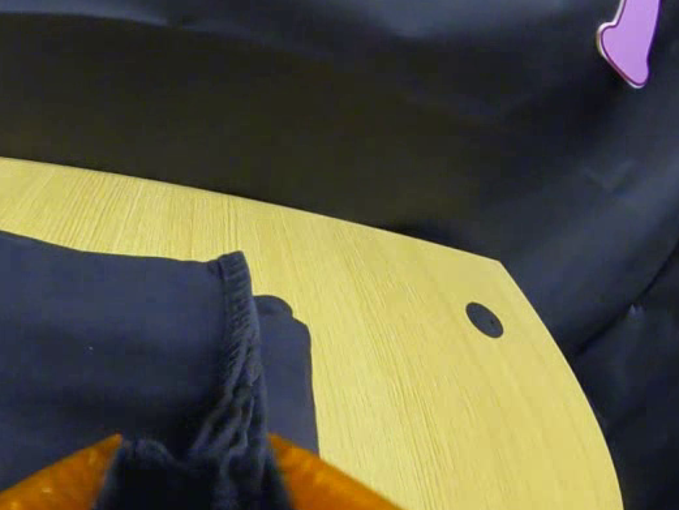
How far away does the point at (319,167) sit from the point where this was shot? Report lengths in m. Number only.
0.428

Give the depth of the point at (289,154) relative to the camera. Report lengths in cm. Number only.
40.7

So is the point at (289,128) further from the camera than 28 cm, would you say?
yep

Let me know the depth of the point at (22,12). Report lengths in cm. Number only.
21.5

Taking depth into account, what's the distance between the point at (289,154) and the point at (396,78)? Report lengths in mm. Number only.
138

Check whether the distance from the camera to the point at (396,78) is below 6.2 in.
nope

